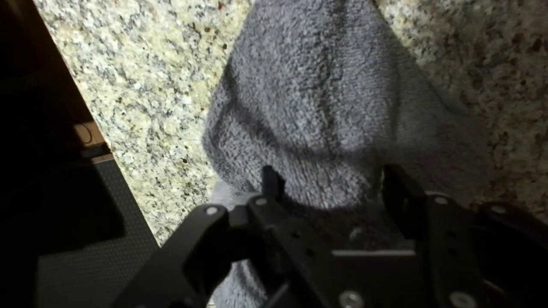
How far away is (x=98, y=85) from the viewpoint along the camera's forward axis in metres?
0.308

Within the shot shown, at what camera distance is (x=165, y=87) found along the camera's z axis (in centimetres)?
29.9

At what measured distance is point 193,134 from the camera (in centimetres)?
31.5

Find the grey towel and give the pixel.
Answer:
[308, 86]

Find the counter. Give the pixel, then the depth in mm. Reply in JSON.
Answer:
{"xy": [163, 128], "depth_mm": 317}

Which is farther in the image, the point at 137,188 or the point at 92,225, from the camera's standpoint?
the point at 92,225

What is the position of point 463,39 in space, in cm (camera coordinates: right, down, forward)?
(14.7, -9.0, 24.7)

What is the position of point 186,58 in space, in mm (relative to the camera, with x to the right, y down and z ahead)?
(-82, -88, 285)

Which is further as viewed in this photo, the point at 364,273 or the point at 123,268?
the point at 123,268

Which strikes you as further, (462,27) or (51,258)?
(51,258)

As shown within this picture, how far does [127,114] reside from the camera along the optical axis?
31.7 centimetres

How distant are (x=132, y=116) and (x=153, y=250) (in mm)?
1475

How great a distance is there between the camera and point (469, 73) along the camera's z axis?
0.839ft

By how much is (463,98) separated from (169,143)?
0.276 metres

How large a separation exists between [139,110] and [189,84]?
61mm

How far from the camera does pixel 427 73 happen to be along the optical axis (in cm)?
26.0

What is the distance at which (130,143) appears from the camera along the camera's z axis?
33.0cm

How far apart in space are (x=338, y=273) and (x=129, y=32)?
0.288m

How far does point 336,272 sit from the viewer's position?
0.078m
